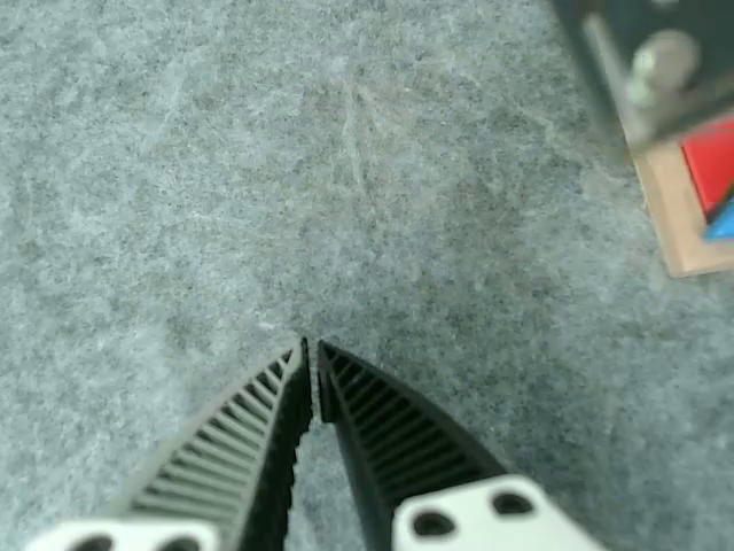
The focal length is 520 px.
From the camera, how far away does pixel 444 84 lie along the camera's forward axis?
0.456ft

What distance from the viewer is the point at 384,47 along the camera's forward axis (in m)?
0.143

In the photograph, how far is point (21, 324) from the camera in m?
0.140

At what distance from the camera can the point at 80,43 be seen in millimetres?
150

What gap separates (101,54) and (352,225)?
8.8cm

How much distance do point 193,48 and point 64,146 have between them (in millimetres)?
45

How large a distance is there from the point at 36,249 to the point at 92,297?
2.2 cm

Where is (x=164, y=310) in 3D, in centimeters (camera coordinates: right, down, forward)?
(-5.0, 1.0, 13.5)

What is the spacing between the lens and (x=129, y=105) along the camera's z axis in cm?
14.5

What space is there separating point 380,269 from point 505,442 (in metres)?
0.051

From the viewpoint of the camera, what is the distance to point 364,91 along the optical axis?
0.141 metres

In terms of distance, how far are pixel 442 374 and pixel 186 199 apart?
0.266 feet

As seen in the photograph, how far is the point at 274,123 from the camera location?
142 mm

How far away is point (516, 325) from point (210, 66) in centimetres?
10.8

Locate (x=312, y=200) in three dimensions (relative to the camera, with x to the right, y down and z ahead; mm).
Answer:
(-11, -19, 137)

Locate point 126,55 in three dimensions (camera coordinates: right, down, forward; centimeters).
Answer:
(-6.5, -6.1, 14.8)

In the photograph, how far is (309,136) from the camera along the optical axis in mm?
140

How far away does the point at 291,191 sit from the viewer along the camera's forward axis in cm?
13.8
